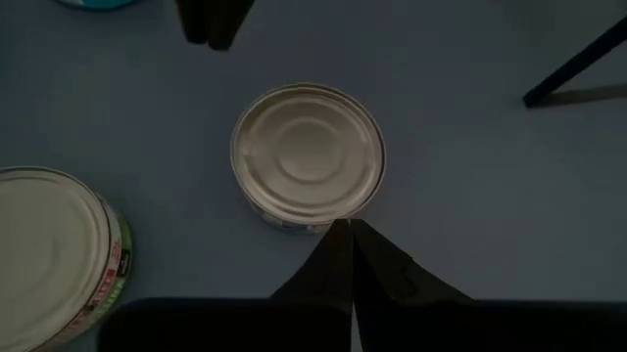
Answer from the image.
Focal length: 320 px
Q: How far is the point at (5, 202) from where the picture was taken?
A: Around 145 mm.
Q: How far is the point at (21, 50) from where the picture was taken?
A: 210 mm or so.
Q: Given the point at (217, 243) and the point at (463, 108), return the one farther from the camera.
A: The point at (463, 108) sits farther back.
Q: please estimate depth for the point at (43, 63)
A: I'd say 209 mm.
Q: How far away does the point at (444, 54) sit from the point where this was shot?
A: Around 259 mm.
